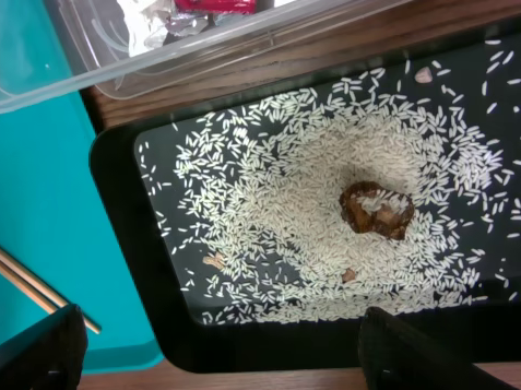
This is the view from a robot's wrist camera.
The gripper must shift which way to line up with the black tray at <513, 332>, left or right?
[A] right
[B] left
[A]
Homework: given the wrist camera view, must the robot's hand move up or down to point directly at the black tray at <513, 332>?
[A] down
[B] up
[A]
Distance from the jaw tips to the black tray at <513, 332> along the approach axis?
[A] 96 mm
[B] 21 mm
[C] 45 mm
[A]
